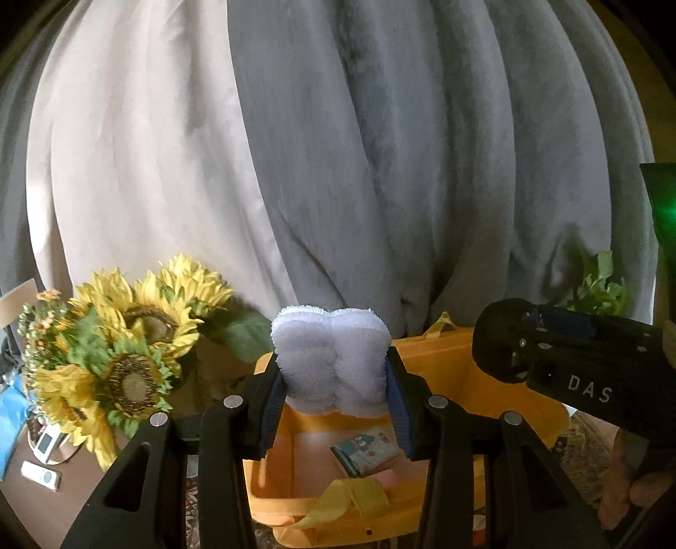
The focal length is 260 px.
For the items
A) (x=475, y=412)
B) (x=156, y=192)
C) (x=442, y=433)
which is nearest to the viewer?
(x=442, y=433)

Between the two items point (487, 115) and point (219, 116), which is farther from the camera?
point (219, 116)

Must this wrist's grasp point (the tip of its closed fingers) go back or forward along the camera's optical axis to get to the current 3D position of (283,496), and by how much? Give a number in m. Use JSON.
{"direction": "forward", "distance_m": 0.059}

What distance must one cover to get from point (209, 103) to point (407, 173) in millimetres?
275

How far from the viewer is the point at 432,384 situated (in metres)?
0.317

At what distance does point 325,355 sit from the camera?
0.342 ft

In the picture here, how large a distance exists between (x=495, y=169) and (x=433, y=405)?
0.888ft

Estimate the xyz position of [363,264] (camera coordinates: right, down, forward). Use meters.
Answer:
(0.032, -0.026, 0.301)

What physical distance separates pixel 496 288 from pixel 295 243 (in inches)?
11.35

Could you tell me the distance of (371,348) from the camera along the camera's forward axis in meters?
0.104

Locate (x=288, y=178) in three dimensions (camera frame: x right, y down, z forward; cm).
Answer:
(-5.5, -12.7, 28.4)

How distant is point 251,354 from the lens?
0.901 ft

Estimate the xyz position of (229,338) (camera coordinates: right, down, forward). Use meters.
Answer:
(-0.120, 0.059, 0.274)

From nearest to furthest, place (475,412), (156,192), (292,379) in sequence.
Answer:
1. (292,379)
2. (156,192)
3. (475,412)

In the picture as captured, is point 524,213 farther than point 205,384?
Yes

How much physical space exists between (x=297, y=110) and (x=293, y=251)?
20.1 cm

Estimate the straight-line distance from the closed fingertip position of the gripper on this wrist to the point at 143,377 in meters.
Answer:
0.139

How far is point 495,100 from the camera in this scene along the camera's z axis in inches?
7.58

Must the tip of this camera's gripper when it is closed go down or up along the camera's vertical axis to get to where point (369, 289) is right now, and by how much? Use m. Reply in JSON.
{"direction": "up", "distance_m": 0.031}

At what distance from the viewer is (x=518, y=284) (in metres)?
0.375

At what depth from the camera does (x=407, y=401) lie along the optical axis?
0.078 meters

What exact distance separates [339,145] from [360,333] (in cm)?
21.0

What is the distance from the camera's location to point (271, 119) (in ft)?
0.837

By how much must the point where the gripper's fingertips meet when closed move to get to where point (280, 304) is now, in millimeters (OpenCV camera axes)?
(-76, -10, 229)

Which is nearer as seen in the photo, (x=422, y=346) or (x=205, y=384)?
(x=205, y=384)

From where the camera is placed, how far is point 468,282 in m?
0.299

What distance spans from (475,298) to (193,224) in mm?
367
